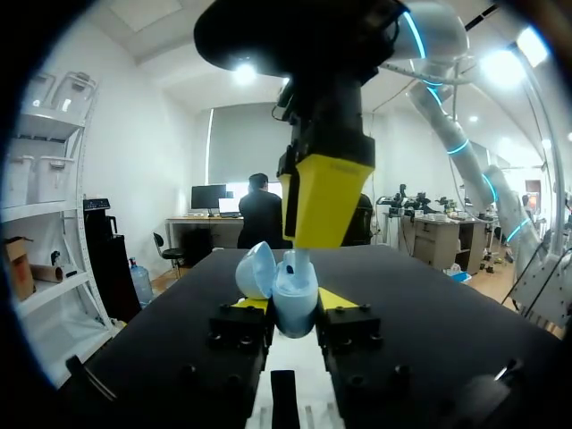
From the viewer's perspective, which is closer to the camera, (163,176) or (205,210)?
(163,176)

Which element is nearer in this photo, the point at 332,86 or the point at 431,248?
the point at 332,86

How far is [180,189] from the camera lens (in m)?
2.322

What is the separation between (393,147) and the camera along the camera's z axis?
8.447ft

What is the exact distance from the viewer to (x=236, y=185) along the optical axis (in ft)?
8.191

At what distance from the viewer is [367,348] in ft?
0.214

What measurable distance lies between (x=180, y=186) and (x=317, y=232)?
2835mm

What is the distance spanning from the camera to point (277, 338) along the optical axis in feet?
0.695

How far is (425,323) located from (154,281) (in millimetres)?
2448

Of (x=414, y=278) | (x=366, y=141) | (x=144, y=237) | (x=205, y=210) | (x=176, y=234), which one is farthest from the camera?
(x=205, y=210)

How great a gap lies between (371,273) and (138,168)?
7.385 ft

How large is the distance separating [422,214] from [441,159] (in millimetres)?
1706

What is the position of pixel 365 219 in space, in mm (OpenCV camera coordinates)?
(676, 6, 1714)

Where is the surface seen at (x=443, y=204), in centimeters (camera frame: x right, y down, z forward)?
(209.5, -20.4, 202.3)

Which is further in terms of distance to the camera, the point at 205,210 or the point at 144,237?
the point at 205,210

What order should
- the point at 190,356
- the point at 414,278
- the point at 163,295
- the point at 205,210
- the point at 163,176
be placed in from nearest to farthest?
the point at 190,356 < the point at 163,295 < the point at 414,278 < the point at 163,176 < the point at 205,210

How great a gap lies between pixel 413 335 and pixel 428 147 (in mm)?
3388

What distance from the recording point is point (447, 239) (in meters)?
1.314

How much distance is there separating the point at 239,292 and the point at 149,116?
2372 mm

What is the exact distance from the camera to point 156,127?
165.1 centimetres

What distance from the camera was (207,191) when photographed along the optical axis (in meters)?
2.366

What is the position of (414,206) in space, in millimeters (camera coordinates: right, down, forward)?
(1302, -138, 1745)

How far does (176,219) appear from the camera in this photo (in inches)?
77.30
